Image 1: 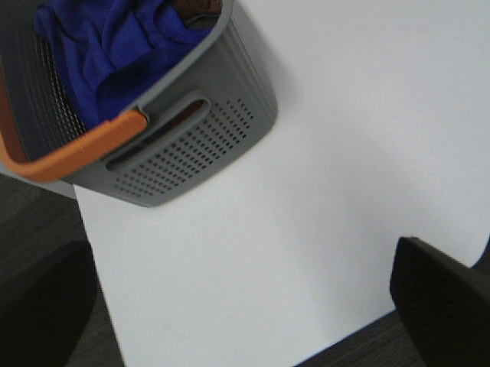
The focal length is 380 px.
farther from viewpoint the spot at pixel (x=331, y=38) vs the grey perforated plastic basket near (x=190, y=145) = The spot at pixel (x=331, y=38).
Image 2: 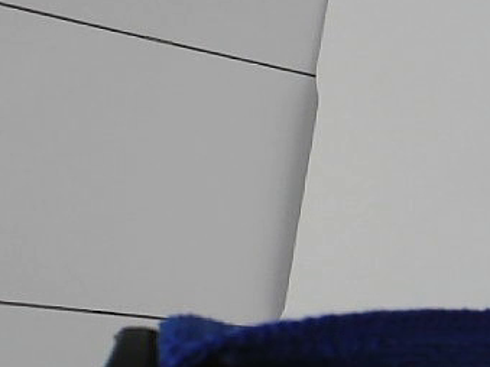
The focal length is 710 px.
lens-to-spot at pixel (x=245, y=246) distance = 109.4 centimetres.
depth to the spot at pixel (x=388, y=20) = 97.2 centimetres.
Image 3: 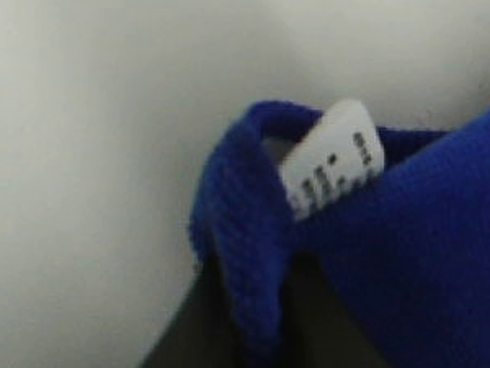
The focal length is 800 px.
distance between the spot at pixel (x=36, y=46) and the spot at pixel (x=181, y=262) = 6.6 centimetres.
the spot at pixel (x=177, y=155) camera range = 19.9 centimetres.
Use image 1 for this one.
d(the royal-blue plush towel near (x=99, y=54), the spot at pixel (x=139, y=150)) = 20.7 centimetres.
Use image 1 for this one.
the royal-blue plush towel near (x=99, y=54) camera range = 51.1 centimetres.
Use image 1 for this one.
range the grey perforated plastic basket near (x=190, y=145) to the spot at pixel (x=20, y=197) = 143.1 centimetres.
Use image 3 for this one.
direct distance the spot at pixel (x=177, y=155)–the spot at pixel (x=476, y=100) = 7.7 centimetres.
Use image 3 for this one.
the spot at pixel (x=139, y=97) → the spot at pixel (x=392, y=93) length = 6.4 centimetres.
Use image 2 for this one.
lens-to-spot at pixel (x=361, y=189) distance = 96.0 centimetres.
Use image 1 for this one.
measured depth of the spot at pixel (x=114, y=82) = 45.6 centimetres.
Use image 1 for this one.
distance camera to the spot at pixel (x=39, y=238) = 144.8 centimetres.
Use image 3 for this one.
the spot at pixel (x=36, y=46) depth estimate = 20.3 centimetres.
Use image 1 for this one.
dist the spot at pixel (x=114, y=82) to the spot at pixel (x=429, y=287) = 43.1 centimetres.
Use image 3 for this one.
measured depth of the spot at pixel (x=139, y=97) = 20.1 centimetres.
